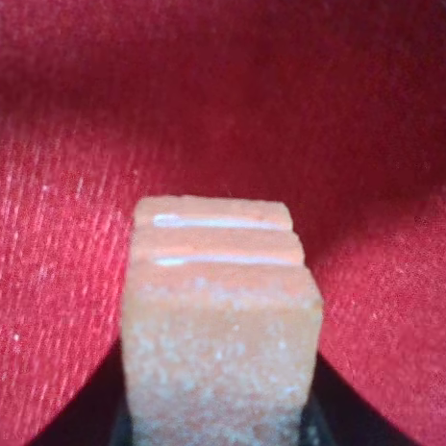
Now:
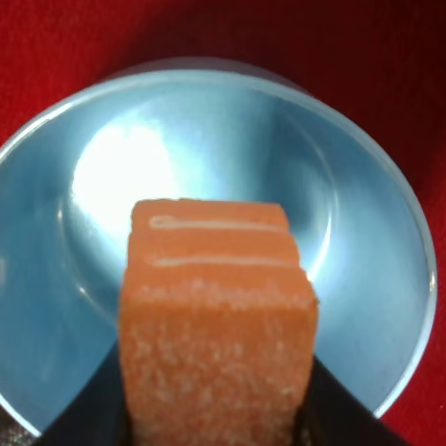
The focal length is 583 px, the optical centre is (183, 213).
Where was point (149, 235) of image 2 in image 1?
moved
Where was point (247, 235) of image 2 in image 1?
moved
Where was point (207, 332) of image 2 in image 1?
moved
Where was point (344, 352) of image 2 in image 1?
out of view
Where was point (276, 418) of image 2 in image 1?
moved
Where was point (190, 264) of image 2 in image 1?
moved
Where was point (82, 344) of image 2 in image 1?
out of view
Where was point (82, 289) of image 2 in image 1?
out of view
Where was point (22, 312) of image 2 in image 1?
out of view
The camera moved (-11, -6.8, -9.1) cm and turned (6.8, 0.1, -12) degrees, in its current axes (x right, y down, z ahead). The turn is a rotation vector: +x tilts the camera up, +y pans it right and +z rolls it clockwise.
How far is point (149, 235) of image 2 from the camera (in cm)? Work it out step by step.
Same point in image 1: it moved, so can't triangulate
Estimated depth ≈ 9.1 cm
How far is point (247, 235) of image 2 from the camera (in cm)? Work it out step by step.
Same point in image 1: it moved, so can't triangulate
Estimated depth ≈ 9.2 cm
